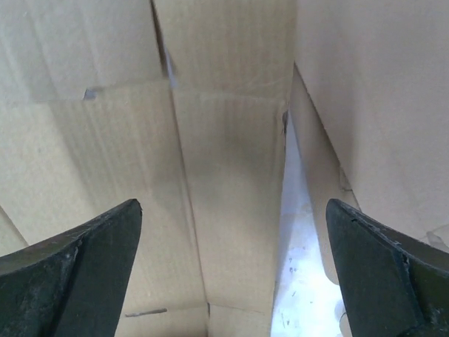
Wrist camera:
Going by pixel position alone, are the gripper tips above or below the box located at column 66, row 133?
below
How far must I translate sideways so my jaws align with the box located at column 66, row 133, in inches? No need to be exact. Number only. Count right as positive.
-5
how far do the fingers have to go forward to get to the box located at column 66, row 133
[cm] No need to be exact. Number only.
10
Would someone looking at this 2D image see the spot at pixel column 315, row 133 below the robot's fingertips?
no
